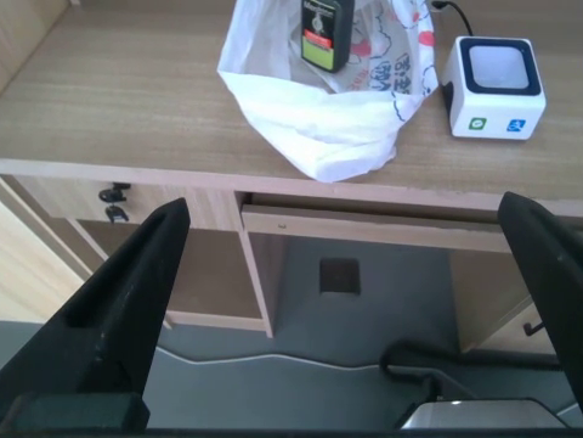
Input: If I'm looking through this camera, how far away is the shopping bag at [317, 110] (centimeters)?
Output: roughly 41.2 cm
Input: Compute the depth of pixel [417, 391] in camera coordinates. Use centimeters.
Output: roughly 99.1 cm
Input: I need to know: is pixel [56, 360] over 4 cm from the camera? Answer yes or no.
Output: yes
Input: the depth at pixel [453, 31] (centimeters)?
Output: roughly 62.4 cm
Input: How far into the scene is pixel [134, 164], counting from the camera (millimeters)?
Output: roughly 470 mm
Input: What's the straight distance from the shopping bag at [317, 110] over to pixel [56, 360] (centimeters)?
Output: roughly 37.2 cm
